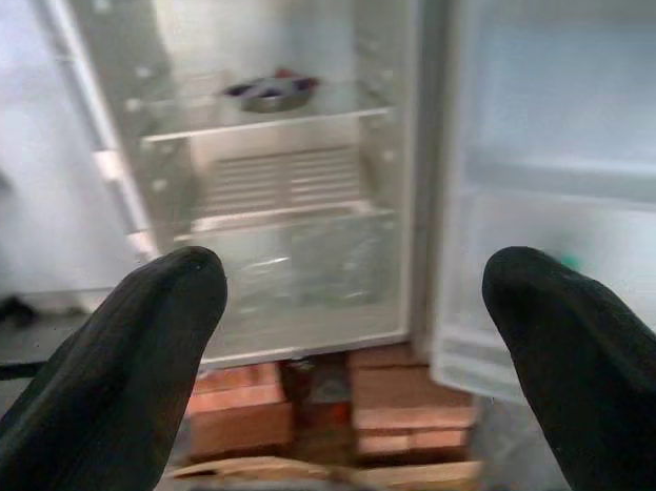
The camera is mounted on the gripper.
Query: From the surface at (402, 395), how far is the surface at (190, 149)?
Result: approx. 0.596 meters
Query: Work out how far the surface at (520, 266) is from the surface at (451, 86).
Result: approx. 0.406 meters
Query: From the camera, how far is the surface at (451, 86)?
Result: approx. 0.445 meters
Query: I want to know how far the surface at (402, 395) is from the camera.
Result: approx. 0.734 meters
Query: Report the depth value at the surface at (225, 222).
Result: approx. 0.707 meters
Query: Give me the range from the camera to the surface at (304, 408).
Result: approx. 0.922 meters
